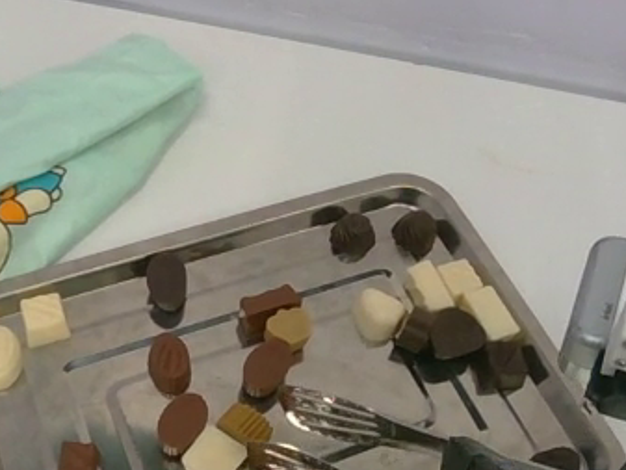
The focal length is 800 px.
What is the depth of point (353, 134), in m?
0.580
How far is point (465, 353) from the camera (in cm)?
47.6
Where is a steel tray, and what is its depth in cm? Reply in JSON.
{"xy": [123, 381], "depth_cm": 46.7}
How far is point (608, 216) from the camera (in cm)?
55.4
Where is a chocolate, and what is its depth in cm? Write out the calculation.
Pixel: (181, 424)
Endpoints: (162, 444), (202, 397)
Size in pixels = sqrt((202 - 162)^2 + (444 - 397)^2) = 62 px
True size: about 3.4 cm
Distance = focal length * true size / size in pixels = 800 * 3.4 / 62 = 43.9 cm
